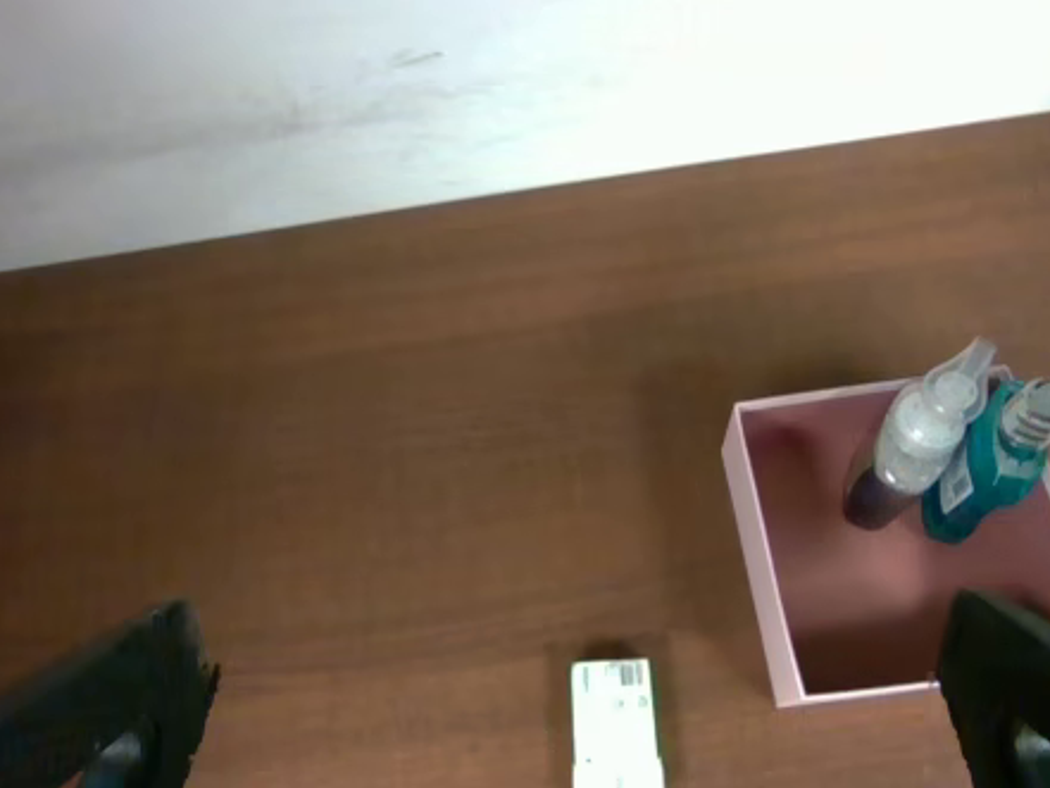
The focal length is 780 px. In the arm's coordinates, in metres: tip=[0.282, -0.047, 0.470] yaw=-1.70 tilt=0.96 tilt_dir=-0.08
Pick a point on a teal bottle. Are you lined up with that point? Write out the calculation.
Teal bottle: pixel (991, 477)
Spot straight below the gripper: (629, 754)
Error right in the image ≈ 0.222 m
Error up in the image ≈ 0.147 m
Image right, in the arm's axes = (cos(yaw), sin(yaw)) = (cos(-1.70), sin(-1.70)) = (-0.129, -0.992)
Image up, in the arm's axes = (-sin(yaw), cos(yaw)) = (0.992, -0.129)
Move = error right × image right + error up × image up = 0.222 × (-0.129, -0.992) + 0.147 × (0.992, -0.129) = (0.117, -0.239) m
New position = tip + move = (0.282, -0.047) + (0.117, -0.239) = (0.399, -0.286) m
Length of the move = √(0.117² + (-0.239)²) = 0.266 m
Lined up (within 0.02 m)? 0.266 ≥ 0.02, so no
